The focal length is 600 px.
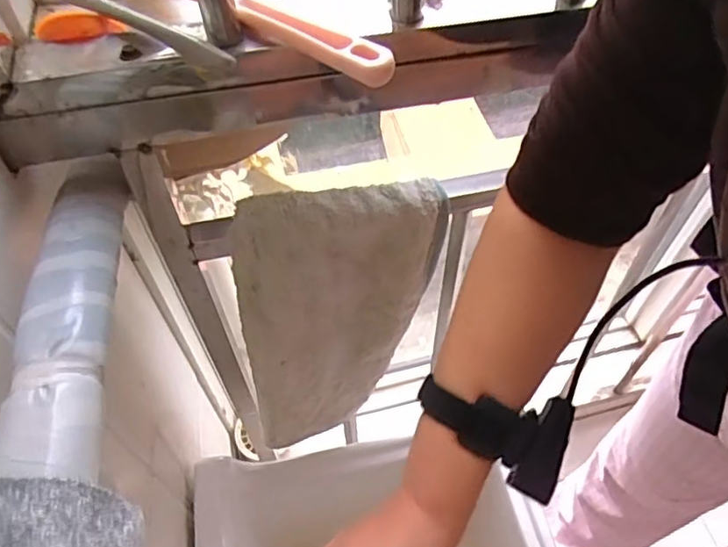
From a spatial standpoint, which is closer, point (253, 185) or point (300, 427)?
point (253, 185)

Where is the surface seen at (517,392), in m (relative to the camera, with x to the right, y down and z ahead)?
(0.098, 0.076, 0.379)

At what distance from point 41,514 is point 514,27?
0.391m

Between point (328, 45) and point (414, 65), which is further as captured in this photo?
point (414, 65)

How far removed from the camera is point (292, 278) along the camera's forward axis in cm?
55.7

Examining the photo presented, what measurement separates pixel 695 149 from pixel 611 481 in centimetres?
67.8

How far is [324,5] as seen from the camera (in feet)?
1.635

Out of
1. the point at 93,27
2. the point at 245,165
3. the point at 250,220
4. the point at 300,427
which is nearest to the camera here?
the point at 93,27

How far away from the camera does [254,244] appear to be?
0.507 m

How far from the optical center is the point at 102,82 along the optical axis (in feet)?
1.299

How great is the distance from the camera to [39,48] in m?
0.378

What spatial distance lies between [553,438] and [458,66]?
27.0cm

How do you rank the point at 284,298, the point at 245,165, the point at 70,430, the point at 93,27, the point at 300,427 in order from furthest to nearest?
the point at 300,427 > the point at 245,165 > the point at 284,298 > the point at 93,27 > the point at 70,430

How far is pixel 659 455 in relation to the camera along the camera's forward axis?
68.2 cm

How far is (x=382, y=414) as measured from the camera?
1.158m

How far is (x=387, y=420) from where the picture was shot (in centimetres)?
115.3

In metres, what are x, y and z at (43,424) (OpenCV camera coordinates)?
(-0.148, 0.070, 0.288)

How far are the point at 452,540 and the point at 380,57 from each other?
294 millimetres

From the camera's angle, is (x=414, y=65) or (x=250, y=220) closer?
(x=414, y=65)

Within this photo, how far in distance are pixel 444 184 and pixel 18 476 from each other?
389 mm

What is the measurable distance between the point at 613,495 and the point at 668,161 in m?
0.679

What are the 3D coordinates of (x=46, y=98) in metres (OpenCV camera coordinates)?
(-0.195, -0.108, 0.377)

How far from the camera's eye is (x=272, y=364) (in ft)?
2.099
